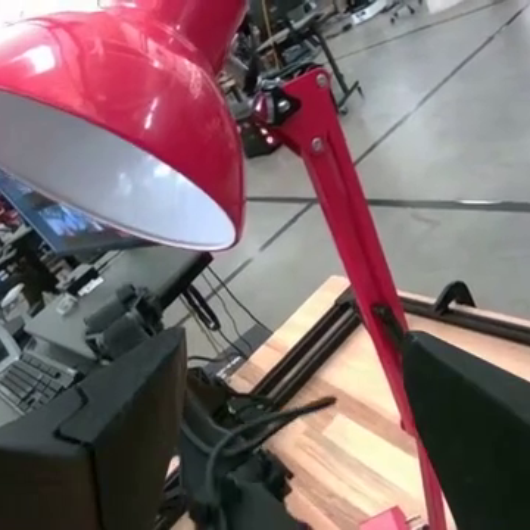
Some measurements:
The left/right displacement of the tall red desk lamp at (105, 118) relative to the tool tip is 52 mm left.
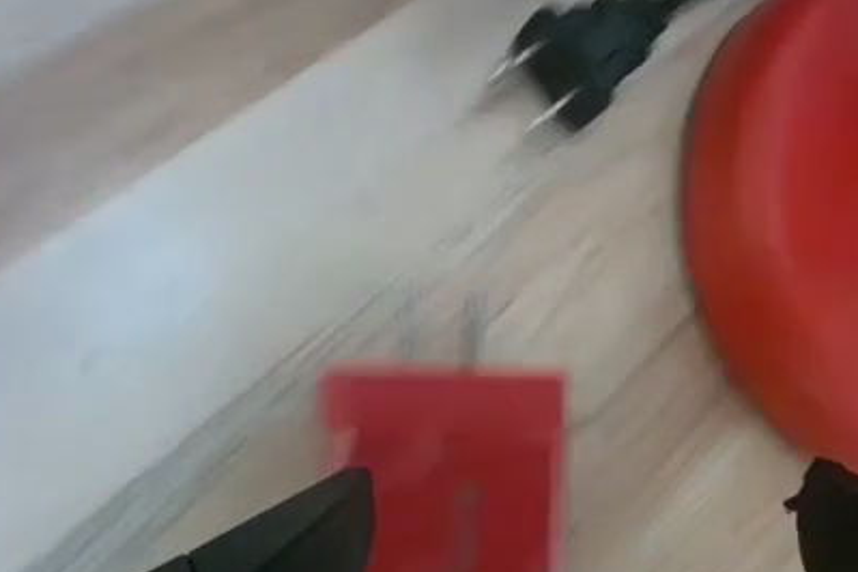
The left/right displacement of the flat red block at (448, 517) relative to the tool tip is 26 mm left.
